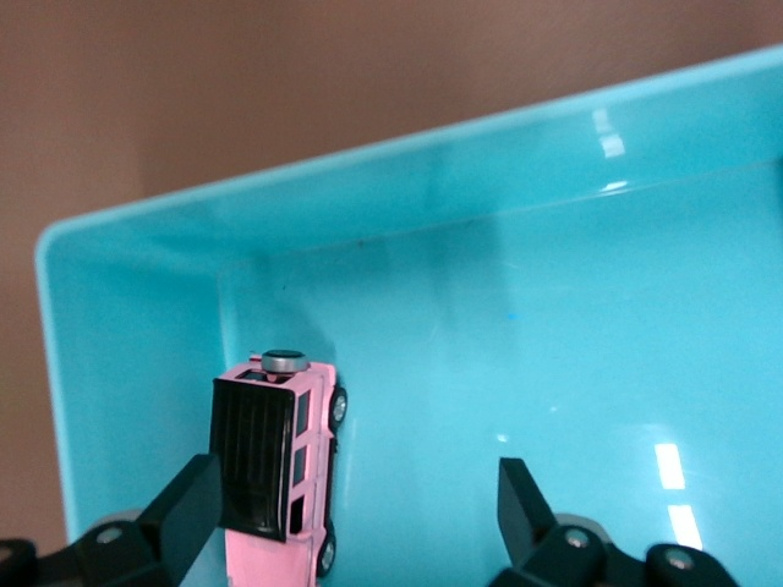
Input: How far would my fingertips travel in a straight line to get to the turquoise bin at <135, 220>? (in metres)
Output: Roughly 0.132 m.
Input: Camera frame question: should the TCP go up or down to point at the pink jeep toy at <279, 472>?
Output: It has to go down to point at the pink jeep toy at <279, 472>.
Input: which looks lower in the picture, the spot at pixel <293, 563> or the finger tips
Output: In the picture, the spot at pixel <293, 563> appears lower than the finger tips.
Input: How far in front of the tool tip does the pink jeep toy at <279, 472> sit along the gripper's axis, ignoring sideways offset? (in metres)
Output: Around 0.033 m forward.
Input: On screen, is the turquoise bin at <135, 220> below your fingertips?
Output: No.
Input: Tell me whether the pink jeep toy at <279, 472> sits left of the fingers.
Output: yes
